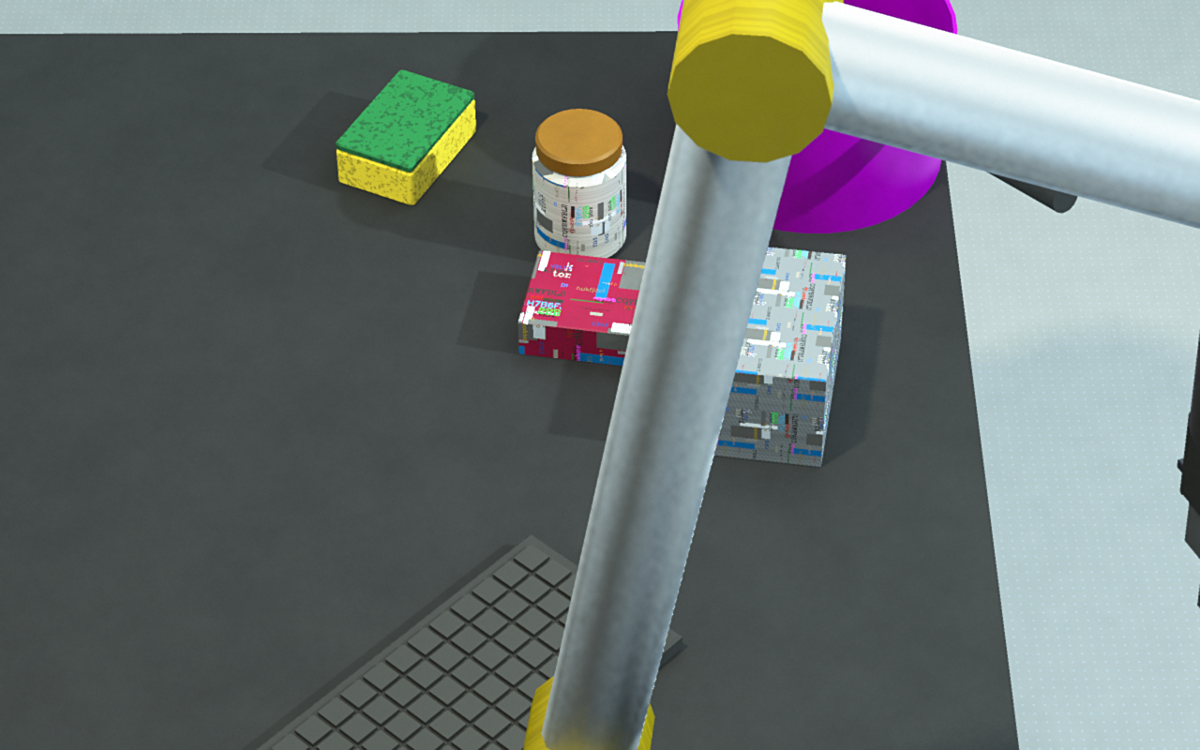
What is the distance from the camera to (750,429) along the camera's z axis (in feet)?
6.437

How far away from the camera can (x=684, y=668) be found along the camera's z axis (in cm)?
185.1

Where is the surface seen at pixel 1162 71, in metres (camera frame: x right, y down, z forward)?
(0.671, -0.362, 3.569)

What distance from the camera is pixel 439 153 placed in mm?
2181

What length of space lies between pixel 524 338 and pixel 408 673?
30.8cm

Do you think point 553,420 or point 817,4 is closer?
point 817,4

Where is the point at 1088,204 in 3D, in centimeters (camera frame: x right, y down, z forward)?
(55.5, -19.3, 339.4)

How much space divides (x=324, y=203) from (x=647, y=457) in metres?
0.769

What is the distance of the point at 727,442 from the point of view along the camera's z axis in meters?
1.974

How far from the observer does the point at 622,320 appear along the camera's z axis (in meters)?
2.036

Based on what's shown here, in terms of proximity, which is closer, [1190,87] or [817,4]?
[817,4]

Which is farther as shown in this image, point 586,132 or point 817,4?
point 586,132

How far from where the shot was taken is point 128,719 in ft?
5.988

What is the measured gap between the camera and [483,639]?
6.060 ft

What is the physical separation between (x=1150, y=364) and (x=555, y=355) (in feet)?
4.292

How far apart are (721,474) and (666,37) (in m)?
0.475

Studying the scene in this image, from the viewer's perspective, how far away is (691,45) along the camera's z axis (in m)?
1.272
